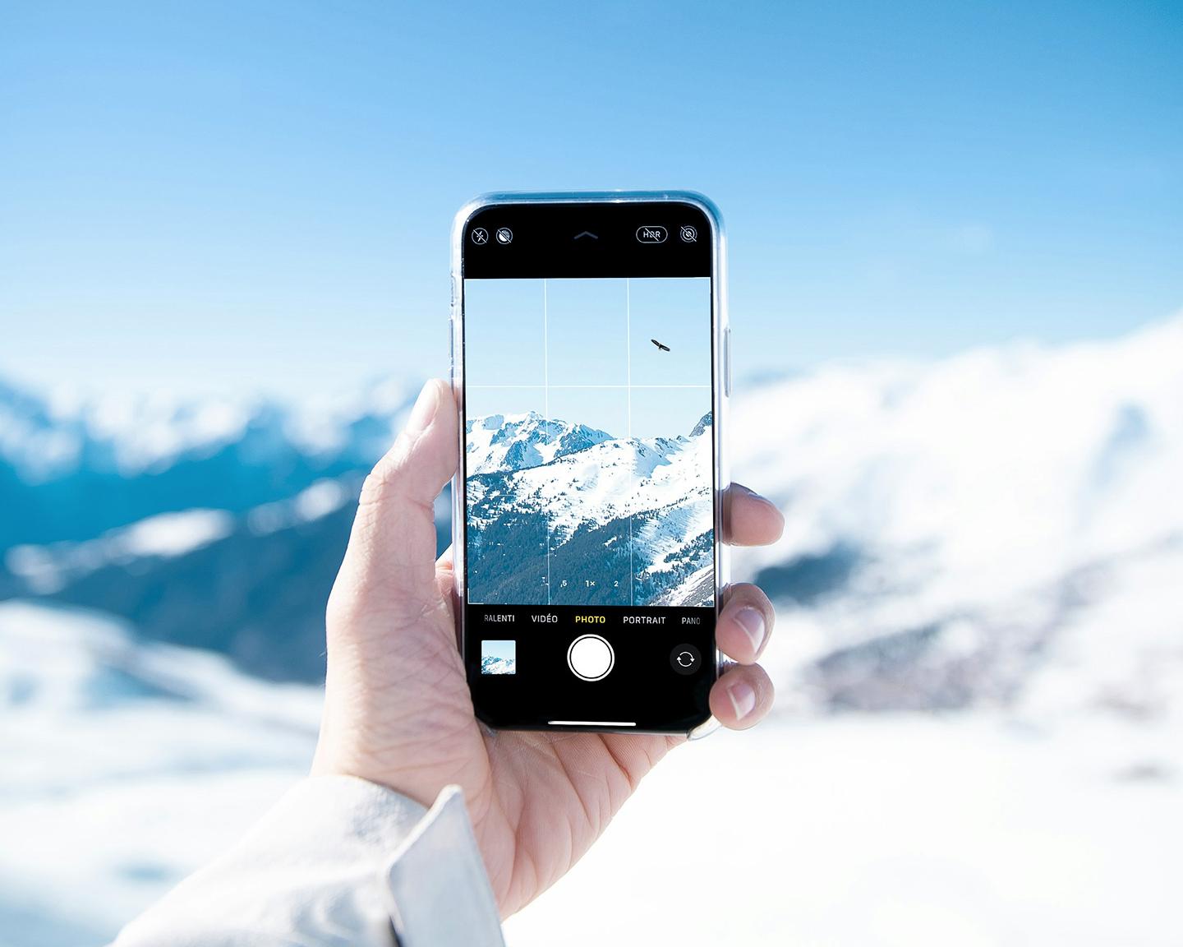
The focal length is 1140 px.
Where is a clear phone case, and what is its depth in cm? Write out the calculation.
Position in the image: (715, 357)
Edges: (583, 191), (688, 735)
Size in the image = sqrt((688 - 583)**2 + (735 - 191)**2) = 554 px
Actual size ~ 14.9 cm
Depth = focal length * actual size / size in the image = 1140 * 14.9 / 554 = 30.7 cm
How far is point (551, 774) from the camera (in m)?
0.311
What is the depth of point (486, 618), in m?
0.306
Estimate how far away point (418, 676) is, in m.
0.286
